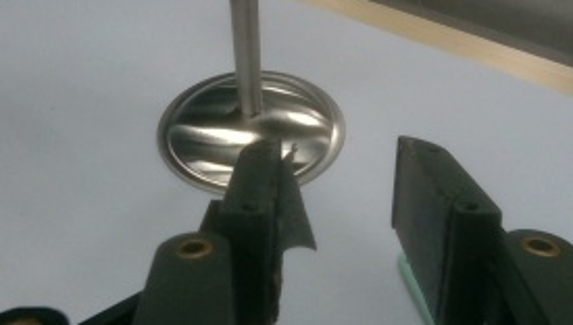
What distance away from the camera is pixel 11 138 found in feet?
1.17

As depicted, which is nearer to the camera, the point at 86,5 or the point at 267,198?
the point at 267,198

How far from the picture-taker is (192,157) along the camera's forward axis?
0.34 metres

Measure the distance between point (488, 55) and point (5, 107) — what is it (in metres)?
0.47

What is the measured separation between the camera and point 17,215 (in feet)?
1.00

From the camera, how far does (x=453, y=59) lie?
437mm

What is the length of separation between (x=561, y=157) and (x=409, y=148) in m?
0.31

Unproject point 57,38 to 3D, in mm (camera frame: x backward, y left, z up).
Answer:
(-457, 232, 126)

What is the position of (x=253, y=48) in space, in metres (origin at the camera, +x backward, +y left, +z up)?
(-0.308, 0.023, 0.078)

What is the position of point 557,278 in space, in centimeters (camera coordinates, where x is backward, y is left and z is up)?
(-6.1, -3.7, -1.6)

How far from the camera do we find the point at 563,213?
0.30 metres

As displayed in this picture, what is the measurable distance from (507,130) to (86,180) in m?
0.33

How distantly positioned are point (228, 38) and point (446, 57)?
0.724 ft

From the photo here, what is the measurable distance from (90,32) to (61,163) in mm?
190

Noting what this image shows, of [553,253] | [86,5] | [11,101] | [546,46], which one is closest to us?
[553,253]

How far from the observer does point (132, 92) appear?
39.9 centimetres

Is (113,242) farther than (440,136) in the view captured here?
No

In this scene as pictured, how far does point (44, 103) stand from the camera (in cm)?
38.6

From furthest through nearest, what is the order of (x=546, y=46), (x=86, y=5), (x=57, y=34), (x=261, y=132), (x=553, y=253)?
1. (x=546, y=46)
2. (x=86, y=5)
3. (x=57, y=34)
4. (x=261, y=132)
5. (x=553, y=253)

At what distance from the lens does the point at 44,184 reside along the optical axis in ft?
1.06

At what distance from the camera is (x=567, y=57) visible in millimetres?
1684

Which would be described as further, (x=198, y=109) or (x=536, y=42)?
(x=536, y=42)

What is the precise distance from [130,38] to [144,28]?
0.94 inches
